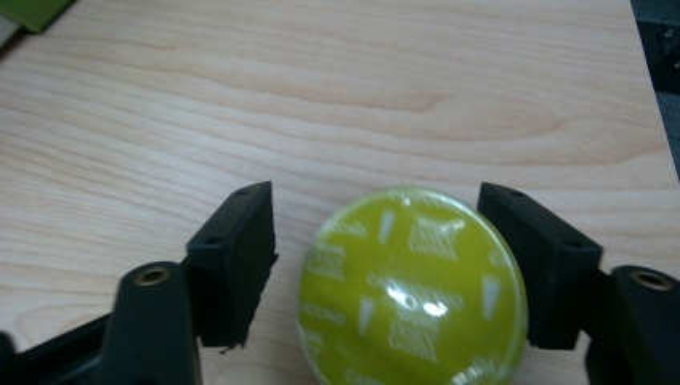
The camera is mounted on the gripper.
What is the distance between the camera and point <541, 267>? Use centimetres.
7 centimetres
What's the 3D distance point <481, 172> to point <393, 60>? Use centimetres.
7 centimetres
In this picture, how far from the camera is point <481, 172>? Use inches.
5 inches
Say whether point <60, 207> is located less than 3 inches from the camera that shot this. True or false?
False
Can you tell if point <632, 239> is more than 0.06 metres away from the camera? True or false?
True
